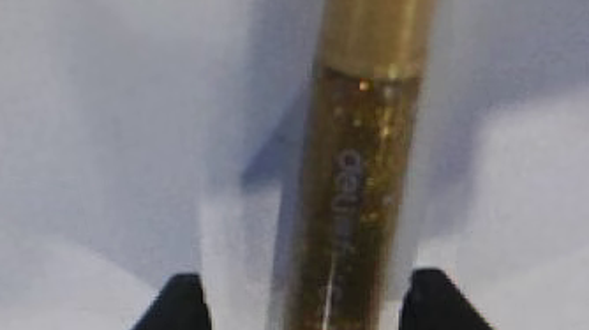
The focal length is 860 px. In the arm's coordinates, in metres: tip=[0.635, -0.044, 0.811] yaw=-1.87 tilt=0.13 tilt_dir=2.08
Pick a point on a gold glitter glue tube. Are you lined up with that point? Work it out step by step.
Gold glitter glue tube: pixel (350, 253)
Going straight down, the gripper lands at: (300, 282)
Error right in the picture ≈ 0.007 m
Error up in the picture ≈ 0.006 m
Picture right, in the arm's axes = (cos(yaw), sin(yaw)) = (cos(-1.87), sin(-1.87)) = (-0.295, -0.956)
Picture up, in the arm's axes = (-sin(yaw), cos(yaw)) = (0.956, -0.295)
Move = error right * picture right + error up * picture up = 0.007 * (-0.295, -0.956) + 0.006 * (0.956, -0.295) = (0.004, -0.008) m
Target = tip + move = (0.635, -0.044) + (0.004, -0.008) = (0.639, -0.052) m
Distance to move = sqrt(0.004^2 + (-0.008)^2) = 0.009 m
Lined up (within 0.02 m)? 0.009 < 0.02, so yes
